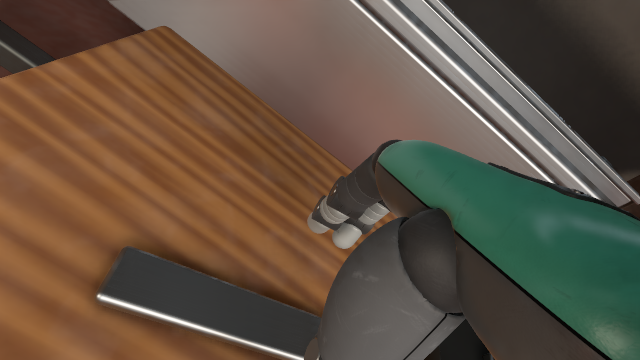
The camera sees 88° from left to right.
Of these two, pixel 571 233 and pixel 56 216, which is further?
pixel 56 216

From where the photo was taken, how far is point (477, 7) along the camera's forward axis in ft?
11.297

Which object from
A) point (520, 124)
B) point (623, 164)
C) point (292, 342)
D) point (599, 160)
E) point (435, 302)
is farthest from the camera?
point (623, 164)

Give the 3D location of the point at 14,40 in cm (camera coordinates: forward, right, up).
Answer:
(73.2, -67.7, 30.9)

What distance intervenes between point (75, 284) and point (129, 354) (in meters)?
0.047

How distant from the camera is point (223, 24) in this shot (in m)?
0.616

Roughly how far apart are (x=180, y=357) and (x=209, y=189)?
0.401ft

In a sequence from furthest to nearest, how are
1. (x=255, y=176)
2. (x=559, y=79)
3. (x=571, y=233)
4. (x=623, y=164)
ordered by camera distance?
(x=623, y=164)
(x=559, y=79)
(x=255, y=176)
(x=571, y=233)

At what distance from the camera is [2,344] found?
0.147 meters

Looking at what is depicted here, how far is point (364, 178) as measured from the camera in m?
0.172

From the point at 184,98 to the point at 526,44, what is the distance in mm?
4207

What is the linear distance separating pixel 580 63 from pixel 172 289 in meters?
4.572

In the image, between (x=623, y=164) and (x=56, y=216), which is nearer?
(x=56, y=216)

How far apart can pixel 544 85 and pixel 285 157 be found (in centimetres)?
435.6

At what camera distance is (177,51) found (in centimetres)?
34.5

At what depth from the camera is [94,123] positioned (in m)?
0.239

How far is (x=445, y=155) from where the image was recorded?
4.57 inches

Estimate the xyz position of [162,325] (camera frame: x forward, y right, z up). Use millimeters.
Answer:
(189, -90, -83)

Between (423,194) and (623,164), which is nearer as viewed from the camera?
(423,194)

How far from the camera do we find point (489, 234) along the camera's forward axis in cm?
7.9

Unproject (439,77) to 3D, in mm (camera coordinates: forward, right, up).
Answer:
(584, 211, 181)

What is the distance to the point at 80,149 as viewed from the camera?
0.221 metres

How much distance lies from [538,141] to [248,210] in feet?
1.853
